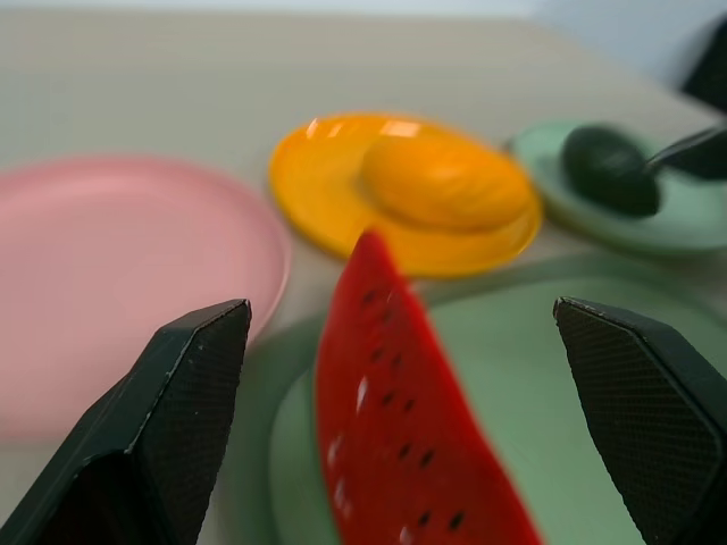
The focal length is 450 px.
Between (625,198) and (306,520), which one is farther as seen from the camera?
(625,198)

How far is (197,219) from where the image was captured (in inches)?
11.32

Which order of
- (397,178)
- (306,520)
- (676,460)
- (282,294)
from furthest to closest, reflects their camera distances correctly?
(397,178) > (282,294) > (306,520) > (676,460)

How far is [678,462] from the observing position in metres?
0.063

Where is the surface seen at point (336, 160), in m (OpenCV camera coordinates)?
(-0.023, -0.092, 0.359)

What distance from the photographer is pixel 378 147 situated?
31.2 cm

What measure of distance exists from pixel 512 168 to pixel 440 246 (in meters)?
0.101

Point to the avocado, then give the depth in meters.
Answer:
(609, 168), 0.337 meters

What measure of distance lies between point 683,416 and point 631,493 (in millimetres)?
21

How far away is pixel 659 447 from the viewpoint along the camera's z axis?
6.7 centimetres

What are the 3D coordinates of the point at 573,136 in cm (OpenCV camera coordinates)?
(17.0, -11.4, 36.5)

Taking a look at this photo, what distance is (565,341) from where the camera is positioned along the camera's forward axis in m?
0.098

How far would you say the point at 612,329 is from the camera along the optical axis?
3.14 inches

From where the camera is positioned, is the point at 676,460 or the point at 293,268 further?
the point at 293,268

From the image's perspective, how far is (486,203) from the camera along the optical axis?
1.026 ft

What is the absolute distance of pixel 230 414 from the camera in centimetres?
8.6
